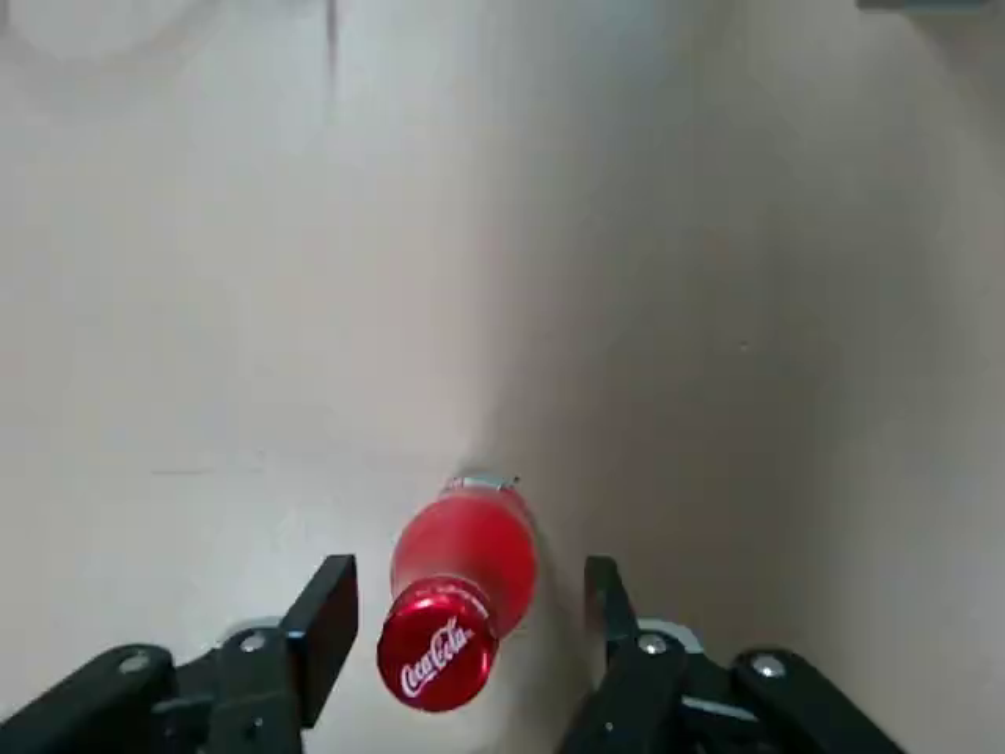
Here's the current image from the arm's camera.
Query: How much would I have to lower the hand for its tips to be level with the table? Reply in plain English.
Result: The tips are 6.5 in up.
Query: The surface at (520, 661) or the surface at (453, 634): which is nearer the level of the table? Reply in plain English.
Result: It's the surface at (520, 661).
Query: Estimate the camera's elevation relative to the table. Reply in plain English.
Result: The camera is at 12.7 in.
